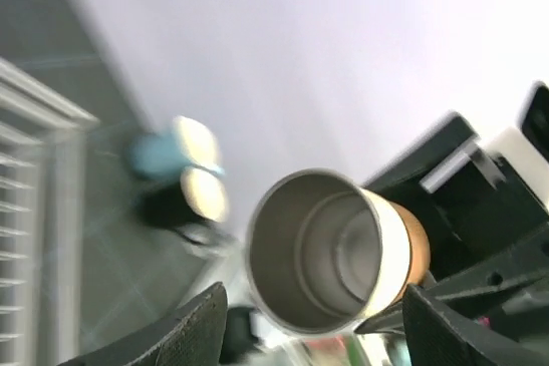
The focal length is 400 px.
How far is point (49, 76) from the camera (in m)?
0.53
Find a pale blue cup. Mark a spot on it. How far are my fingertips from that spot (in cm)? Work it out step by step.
Where the fingertips would meet: at (313, 288), depth ~ 14.9 cm
Pale blue cup: at (159, 156), depth ~ 64.3 cm
Forward = object depth - fingertip depth = 64.3 - 14.9 = 49.4 cm
Right of the fingertips ~ -26.4 cm
Down from the fingertips ~ -15.4 cm
Distance = sqrt(forward**2 + right**2 + down**2) = sqrt(49.4**2 + (-26.4)**2 + (-15.4)**2) = 58.1 cm
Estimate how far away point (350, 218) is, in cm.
24.5
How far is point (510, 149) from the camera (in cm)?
25.3
